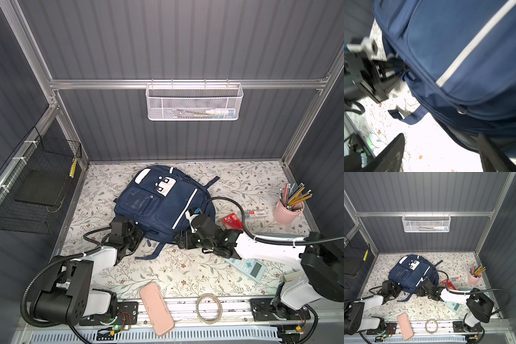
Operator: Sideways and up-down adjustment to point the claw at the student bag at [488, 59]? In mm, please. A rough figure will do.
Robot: 48 millimeters right, then 63 millimeters up
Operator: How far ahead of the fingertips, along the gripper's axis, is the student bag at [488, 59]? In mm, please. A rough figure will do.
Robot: 38 millimeters
